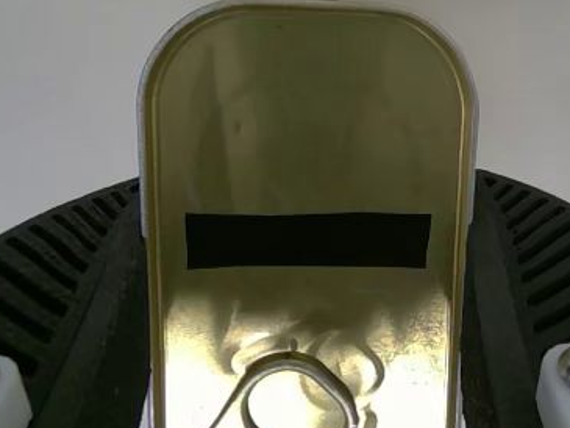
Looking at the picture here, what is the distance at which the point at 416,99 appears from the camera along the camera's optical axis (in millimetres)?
99

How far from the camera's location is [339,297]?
0.348 feet

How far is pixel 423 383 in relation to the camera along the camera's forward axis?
0.11 m

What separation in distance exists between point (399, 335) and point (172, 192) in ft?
0.15

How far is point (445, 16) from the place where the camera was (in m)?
0.22

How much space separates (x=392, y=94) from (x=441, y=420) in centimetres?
5.7

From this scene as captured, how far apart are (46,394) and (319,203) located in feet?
0.16

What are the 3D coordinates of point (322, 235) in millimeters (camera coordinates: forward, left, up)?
(105, -7, -3)

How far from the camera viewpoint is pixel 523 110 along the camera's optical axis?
228 mm

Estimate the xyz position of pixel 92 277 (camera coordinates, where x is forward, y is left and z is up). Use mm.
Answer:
(93, 27, -9)

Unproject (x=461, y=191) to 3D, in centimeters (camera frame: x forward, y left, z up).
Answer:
(10.2, -3.0, 0.4)

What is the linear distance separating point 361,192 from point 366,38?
2.6 centimetres

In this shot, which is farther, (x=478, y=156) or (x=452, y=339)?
(x=478, y=156)

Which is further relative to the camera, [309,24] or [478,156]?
[478,156]

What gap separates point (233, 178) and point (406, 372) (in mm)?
45

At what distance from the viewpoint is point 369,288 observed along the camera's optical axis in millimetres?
106

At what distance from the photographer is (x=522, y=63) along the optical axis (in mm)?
225

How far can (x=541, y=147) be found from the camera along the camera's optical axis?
0.23 m

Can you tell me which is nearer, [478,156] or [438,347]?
[438,347]

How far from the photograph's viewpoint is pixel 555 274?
0.273ft

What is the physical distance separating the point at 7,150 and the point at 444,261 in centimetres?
19.3
